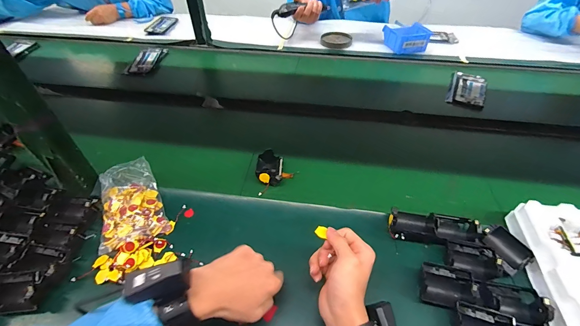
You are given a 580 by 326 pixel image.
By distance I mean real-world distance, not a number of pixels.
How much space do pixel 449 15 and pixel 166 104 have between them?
7.895 feet

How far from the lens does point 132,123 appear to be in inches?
39.84

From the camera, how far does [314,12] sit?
99.5cm

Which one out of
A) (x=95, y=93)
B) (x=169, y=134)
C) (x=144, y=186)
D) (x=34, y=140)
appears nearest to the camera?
(x=34, y=140)

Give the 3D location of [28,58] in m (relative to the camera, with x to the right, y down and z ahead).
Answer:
(-0.971, -0.388, 1.072)

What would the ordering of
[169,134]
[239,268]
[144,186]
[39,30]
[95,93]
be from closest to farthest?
1. [239,268]
2. [144,186]
3. [95,93]
4. [169,134]
5. [39,30]

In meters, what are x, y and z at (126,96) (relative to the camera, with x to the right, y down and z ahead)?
(-0.547, -0.224, 0.967)

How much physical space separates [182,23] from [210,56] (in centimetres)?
28.7

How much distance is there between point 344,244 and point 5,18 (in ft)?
5.480

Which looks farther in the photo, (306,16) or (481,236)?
(306,16)

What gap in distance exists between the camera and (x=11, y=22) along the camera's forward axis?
122.6 cm

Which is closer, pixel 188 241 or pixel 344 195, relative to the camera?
pixel 188 241

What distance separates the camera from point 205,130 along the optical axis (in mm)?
1102

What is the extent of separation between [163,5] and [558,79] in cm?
149.3

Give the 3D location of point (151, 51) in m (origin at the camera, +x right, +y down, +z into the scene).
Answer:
(-0.472, -0.381, 0.985)

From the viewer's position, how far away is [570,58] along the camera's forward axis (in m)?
0.993

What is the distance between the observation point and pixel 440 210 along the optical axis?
1.811 ft

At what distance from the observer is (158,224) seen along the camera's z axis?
0.509m

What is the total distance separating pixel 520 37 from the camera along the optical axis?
112.0cm

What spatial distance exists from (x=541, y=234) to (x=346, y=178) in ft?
1.074

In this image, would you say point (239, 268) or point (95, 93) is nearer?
point (239, 268)

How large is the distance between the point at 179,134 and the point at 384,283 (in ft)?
2.934

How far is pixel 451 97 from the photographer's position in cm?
81.9
